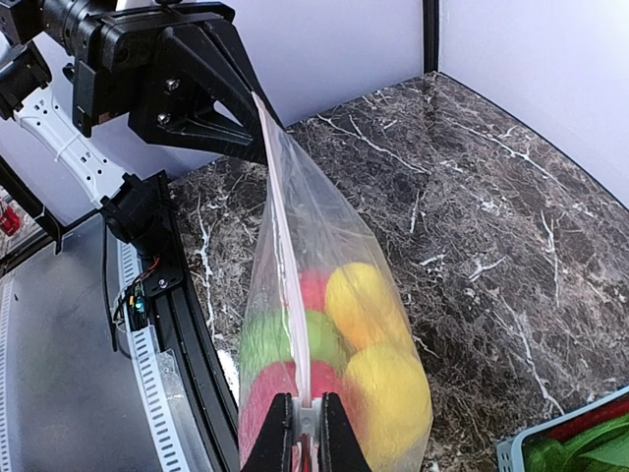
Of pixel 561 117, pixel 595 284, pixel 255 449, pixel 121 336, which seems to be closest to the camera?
pixel 255 449

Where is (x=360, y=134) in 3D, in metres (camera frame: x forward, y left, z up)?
(0.633, -0.107, 0.200)

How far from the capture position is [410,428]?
181 mm

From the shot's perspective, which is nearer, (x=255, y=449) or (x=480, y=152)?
(x=255, y=449)

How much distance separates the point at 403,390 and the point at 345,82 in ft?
2.318

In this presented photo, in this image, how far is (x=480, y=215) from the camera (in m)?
0.468

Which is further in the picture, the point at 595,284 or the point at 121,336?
the point at 121,336

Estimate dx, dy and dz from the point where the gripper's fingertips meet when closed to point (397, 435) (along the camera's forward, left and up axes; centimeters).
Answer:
(8.2, -5.6, -6.9)

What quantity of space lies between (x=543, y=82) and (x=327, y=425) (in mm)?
722

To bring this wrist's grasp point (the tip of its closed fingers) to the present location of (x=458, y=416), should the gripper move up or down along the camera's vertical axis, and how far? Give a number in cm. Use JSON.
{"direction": "down", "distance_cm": 15.1}

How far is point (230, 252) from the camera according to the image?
51.5 centimetres

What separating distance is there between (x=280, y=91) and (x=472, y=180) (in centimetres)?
42.7

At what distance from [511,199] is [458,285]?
194 mm

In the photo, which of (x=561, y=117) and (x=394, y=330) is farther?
(x=561, y=117)

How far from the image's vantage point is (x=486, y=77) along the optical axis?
2.096 ft

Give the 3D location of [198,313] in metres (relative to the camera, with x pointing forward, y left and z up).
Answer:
(0.459, 0.154, -0.110)

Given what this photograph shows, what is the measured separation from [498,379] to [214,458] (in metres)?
0.350

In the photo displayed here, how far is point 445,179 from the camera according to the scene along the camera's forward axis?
524mm

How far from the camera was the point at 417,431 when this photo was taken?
0.184 meters

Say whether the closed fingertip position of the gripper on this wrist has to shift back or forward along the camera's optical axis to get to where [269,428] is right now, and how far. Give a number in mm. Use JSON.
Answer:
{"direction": "back", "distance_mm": 22}

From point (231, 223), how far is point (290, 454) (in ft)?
1.657

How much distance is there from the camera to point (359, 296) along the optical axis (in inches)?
7.47

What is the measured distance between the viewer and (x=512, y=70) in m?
0.559

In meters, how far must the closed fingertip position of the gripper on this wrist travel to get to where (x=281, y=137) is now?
0.115

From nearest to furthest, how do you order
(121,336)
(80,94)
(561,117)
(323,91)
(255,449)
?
1. (255,449)
2. (80,94)
3. (121,336)
4. (561,117)
5. (323,91)

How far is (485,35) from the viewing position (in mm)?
575

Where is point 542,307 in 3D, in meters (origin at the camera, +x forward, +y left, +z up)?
(0.365, -0.314, -0.094)
